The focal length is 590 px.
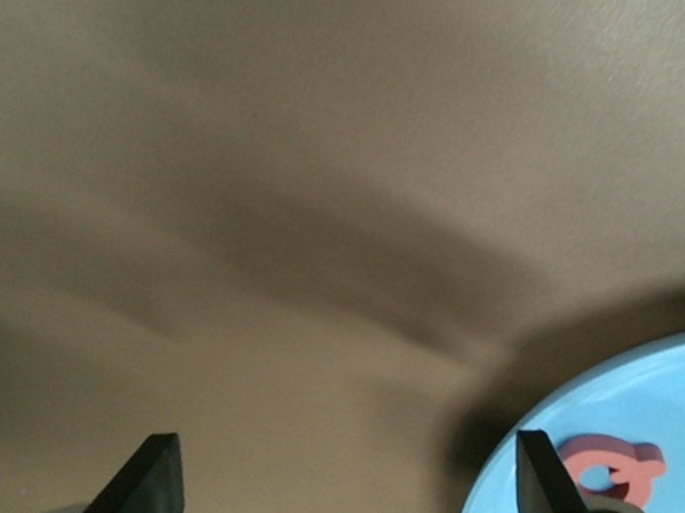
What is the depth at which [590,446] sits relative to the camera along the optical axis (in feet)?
0.64

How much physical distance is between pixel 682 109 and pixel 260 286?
140 mm

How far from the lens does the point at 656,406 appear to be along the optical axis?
0.620 feet

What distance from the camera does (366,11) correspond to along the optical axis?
0.523 feet

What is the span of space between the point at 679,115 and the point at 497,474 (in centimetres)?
12.3

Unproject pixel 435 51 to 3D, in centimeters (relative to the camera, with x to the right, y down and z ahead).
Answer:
(2.6, -5.7, 16.0)

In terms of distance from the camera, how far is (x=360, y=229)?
0.617ft

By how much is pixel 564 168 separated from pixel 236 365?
0.438 feet

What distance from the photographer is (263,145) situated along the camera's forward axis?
0.599 feet

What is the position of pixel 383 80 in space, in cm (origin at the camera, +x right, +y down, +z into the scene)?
(1.2, -5.1, 16.7)

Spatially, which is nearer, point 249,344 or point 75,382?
point 249,344

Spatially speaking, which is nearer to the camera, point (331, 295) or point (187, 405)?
point (331, 295)

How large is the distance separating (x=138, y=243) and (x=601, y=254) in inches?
5.97

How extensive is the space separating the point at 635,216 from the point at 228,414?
0.16m

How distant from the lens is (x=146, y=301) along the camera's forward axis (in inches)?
8.53

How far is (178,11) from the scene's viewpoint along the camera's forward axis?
170 millimetres

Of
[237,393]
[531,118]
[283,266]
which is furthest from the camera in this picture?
[237,393]

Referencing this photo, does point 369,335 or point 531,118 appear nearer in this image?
point 531,118

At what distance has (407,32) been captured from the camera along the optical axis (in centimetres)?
16.0

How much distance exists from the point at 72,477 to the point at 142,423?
1.98 inches

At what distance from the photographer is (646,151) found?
0.525ft

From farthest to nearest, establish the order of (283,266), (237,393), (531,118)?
(237,393)
(283,266)
(531,118)

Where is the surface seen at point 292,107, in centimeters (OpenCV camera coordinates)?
(-1.5, -4.4, 17.5)
